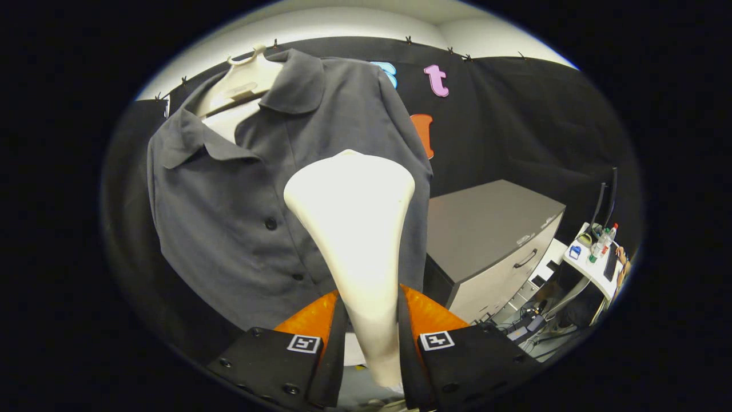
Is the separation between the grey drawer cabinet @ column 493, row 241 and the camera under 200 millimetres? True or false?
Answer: False.
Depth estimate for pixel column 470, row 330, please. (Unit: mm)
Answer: ~61 millimetres.
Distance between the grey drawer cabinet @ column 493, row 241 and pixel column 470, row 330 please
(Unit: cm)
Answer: ~35.5 centimetres.
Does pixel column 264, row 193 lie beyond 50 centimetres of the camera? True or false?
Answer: False.
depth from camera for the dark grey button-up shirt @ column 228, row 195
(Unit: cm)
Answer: ~18.4 centimetres.
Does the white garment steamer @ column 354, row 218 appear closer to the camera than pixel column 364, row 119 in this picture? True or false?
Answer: True.
